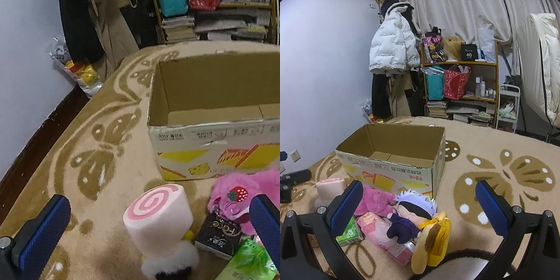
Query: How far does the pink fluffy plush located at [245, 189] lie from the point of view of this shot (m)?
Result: 0.185 meters
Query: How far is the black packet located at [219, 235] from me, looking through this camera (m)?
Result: 0.200 meters
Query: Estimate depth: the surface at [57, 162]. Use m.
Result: 0.391 meters
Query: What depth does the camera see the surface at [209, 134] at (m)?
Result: 0.206 meters
